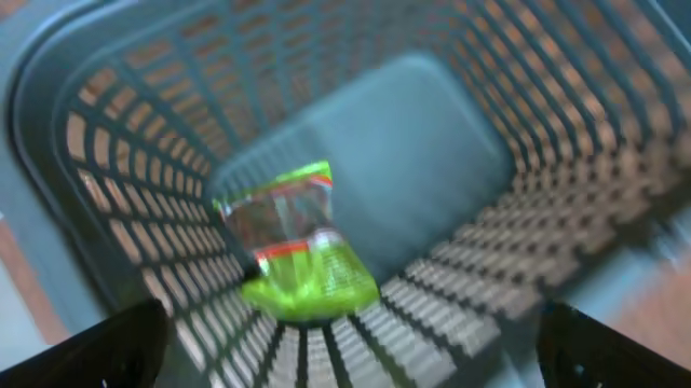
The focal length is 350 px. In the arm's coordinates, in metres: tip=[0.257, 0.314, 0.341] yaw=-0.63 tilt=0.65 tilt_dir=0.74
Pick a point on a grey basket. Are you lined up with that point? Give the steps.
Grey basket: at (465, 291)
Going straight down, the gripper lands at: (305, 275)
Offset right in the picture ~ 0.120 m
Offset up in the picture ~ -0.009 m
Picture right, in the arm's axes = (cos(yaw), sin(yaw)) = (cos(-0.63), sin(-0.63)) = (0.808, -0.589)
Picture up, in the arm's axes = (-sin(yaw), cos(yaw)) = (0.589, 0.808)
Move = offset right * picture right + offset up * picture up = 0.120 * (0.808, -0.589) + (-0.009) * (0.589, 0.808) = (0.092, -0.078) m
New position = tip + move = (0.257, 0.314) + (0.092, -0.078) = (0.349, 0.236) m
Length of the move = sqrt(0.092**2 + (-0.078)**2) = 0.121 m
Lined up (within 0.02 m)? 0.121 >= 0.02, so no
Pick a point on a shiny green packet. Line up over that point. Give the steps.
Shiny green packet: at (297, 260)
Going straight down, the gripper lands at: (305, 275)
Offset right in the picture ~ -0.008 m
Offset up in the picture ~ 0.014 m
Picture right, in the arm's axes = (cos(yaw), sin(yaw)) = (cos(-0.63), sin(-0.63)) = (0.808, -0.589)
Picture up, in the arm's axes = (-sin(yaw), cos(yaw)) = (0.589, 0.808)
Move = offset right * picture right + offset up * picture up = -0.008 * (0.808, -0.589) + 0.014 * (0.589, 0.808) = (0.002, 0.016) m
New position = tip + move = (0.257, 0.314) + (0.002, 0.016) = (0.259, 0.330) m
Length of the move = sqrt(0.002**2 + 0.016**2) = 0.016 m
Already lined up (within 0.02 m)? 0.016 < 0.02, so yes
